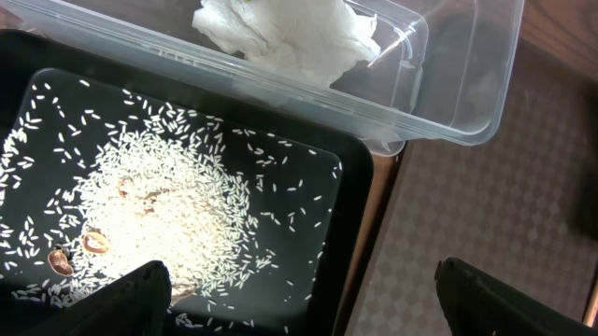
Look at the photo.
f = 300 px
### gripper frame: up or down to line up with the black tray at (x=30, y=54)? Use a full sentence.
To aim directly at the black tray at (x=30, y=54), the end effector must shift, in its own frame, up.

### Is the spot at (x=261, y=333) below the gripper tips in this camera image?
Yes.

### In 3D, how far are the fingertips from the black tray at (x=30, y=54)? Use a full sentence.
The straight-line distance between the gripper tips and the black tray at (x=30, y=54) is 24.0cm.

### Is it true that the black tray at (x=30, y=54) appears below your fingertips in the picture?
No.

